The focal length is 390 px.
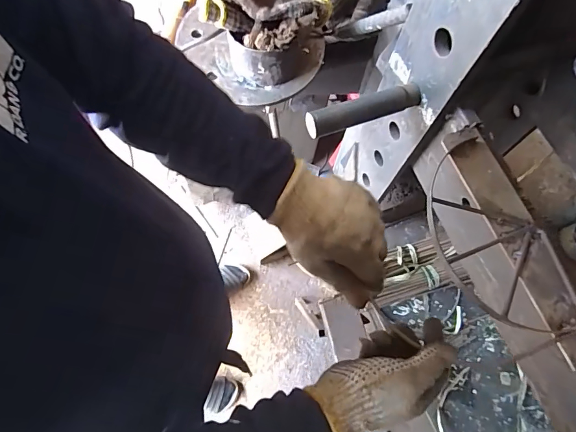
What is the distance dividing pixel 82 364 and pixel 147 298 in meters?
0.081

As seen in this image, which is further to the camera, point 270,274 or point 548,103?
point 270,274

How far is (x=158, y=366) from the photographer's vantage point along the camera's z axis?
38.3cm

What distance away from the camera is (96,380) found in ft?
1.190

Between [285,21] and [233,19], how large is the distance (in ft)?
0.240

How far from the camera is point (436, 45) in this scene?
0.467 metres

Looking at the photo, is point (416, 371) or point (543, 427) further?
point (543, 427)

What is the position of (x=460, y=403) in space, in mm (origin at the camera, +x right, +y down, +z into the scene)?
(388, 420, 879)

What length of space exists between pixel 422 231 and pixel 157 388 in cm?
81.2

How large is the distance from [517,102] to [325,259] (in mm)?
590

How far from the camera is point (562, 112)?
0.661m

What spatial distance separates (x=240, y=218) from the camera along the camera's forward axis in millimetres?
1433

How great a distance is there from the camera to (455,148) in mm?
461

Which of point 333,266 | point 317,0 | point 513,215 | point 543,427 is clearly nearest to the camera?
point 333,266

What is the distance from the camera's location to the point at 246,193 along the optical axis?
0.387m

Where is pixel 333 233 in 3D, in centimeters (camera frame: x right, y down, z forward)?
(4.2, 1.6, 36.4)

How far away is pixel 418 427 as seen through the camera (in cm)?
123.4

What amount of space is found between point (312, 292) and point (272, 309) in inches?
5.73

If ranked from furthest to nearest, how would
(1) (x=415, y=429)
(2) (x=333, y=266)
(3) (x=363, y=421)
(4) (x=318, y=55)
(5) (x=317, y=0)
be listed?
(1) (x=415, y=429), (4) (x=318, y=55), (5) (x=317, y=0), (2) (x=333, y=266), (3) (x=363, y=421)

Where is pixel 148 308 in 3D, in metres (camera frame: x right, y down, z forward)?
(-0.143, 0.095, 0.401)

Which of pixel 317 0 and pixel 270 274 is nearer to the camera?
pixel 317 0

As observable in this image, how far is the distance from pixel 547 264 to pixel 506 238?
49 millimetres

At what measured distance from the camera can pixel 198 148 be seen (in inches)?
14.52
